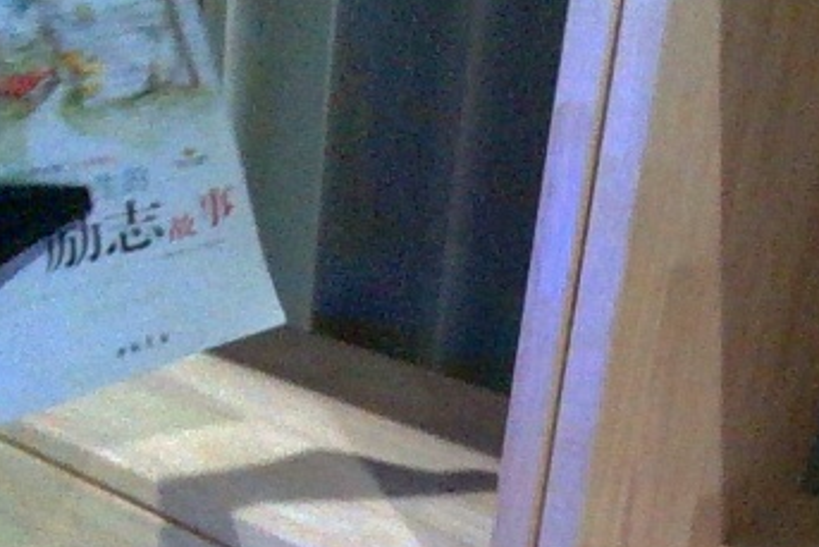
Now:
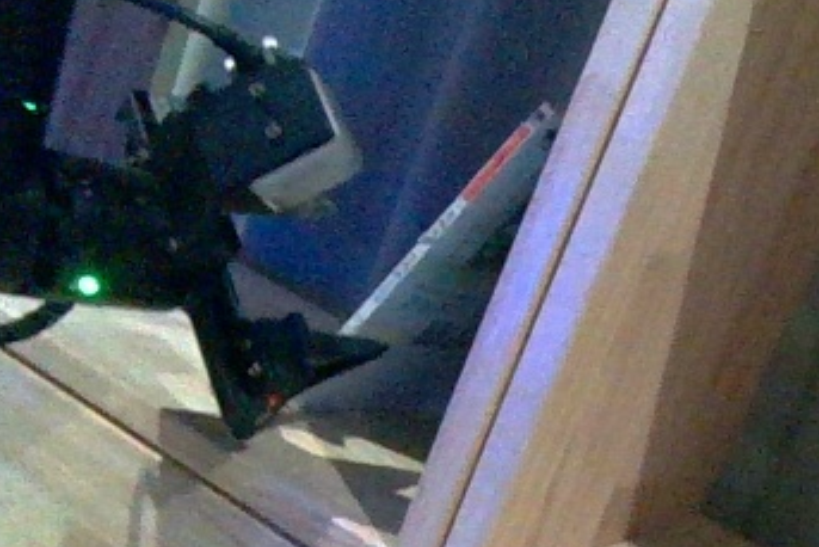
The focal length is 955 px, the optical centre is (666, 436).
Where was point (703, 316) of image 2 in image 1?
[750, 308]
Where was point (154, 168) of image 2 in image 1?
moved
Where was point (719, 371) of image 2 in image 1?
[785, 353]
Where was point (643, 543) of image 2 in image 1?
[742, 544]
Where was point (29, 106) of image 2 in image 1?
moved
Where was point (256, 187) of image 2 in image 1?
moved
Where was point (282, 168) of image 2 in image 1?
moved
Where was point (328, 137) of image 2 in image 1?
moved
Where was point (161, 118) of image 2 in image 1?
moved
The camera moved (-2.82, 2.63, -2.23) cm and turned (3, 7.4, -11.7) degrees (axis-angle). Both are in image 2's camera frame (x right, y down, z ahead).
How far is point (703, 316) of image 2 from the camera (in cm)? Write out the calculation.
Same point in image 1: (750, 308)
Lens distortion: small
Without the rotation = (750, 308) rotated by (-3, -7.4, 11.7) degrees = (646, 366)
Shift in x = 646 - 703 = -57 px
Pixels from centre = 646 - 666 = -20 px
Depth = (focal length · move right - pixels from centre · move ahead) / shift = (955 · (-2.82) - (-20) · (-2.23)) / (-57) = (-2693.1 - 44.6) / (-57) = -2737.7 / (-57) = 48.0 cm
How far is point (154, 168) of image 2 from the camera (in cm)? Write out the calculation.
Same point in image 1: it moved, so can't triangulate
Estimated depth ≈ 38.8 cm
